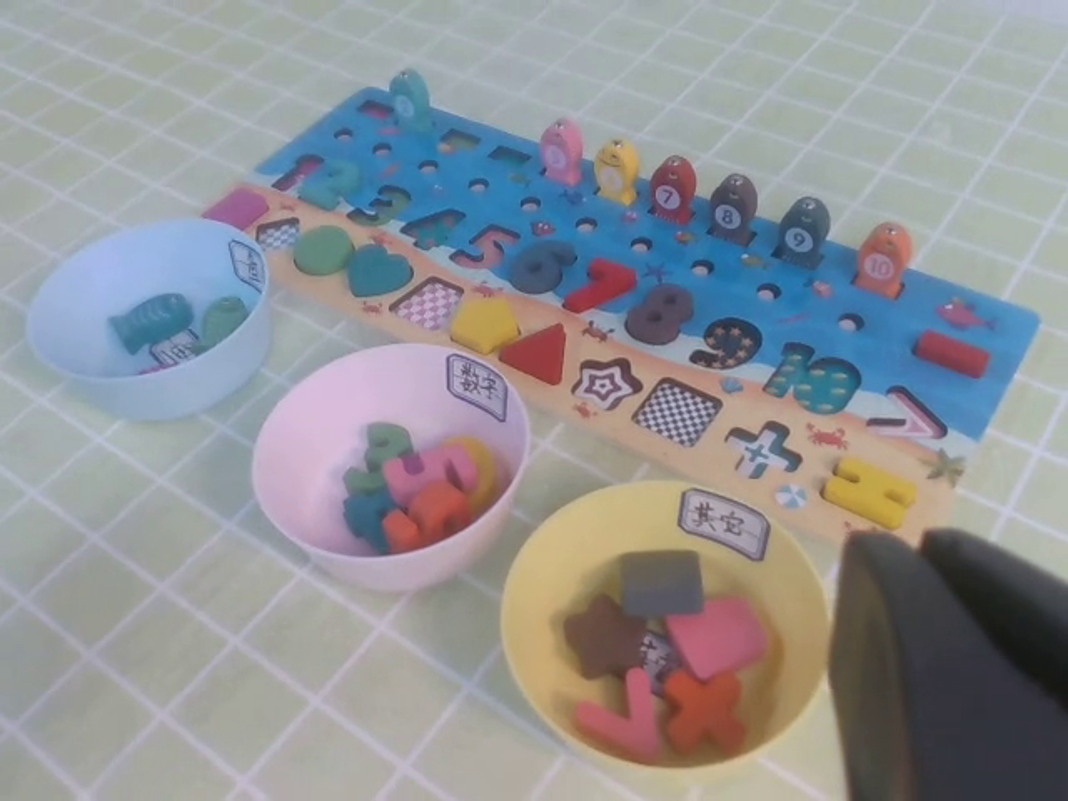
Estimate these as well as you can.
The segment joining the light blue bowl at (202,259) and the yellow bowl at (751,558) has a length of 33 cm.
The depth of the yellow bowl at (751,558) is 41 cm.
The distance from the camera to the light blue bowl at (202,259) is 55 cm.
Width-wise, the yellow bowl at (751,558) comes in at 12 cm.
